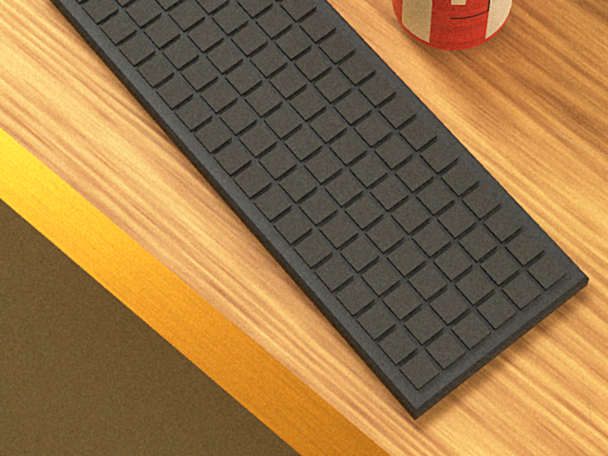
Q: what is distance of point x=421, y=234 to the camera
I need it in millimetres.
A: 1066
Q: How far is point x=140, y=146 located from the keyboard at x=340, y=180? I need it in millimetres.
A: 126
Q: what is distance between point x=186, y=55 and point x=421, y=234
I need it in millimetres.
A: 183
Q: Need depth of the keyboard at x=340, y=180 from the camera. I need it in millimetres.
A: 1081
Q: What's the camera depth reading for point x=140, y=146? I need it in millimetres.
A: 1112
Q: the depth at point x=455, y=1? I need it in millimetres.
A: 1075
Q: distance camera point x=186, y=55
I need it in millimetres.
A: 1118
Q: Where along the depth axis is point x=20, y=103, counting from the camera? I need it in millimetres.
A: 1127
